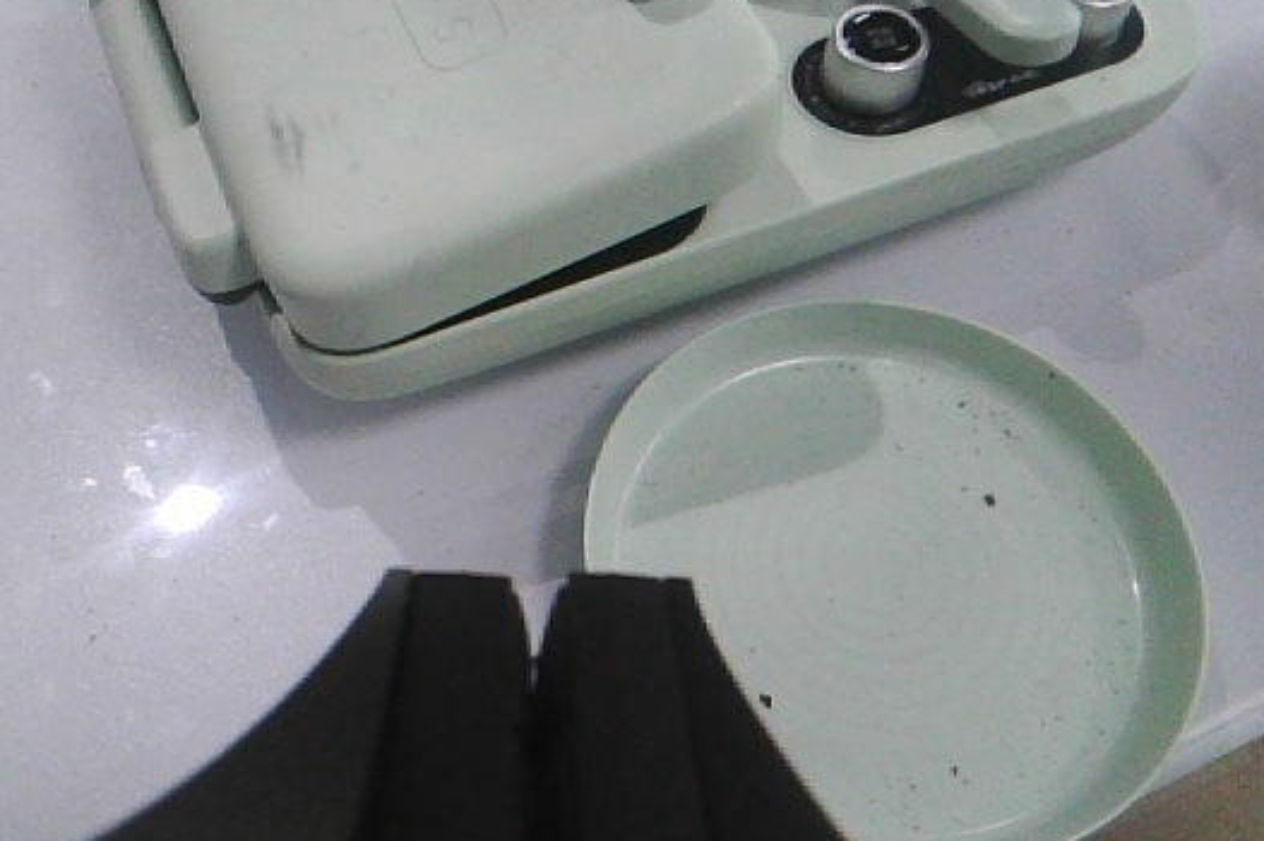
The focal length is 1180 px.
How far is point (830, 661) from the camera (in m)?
0.361
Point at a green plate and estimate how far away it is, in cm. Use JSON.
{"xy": [935, 553], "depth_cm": 38.0}
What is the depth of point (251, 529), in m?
0.388
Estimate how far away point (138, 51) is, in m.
0.396
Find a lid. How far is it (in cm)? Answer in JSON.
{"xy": [445, 109], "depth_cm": 34.3}
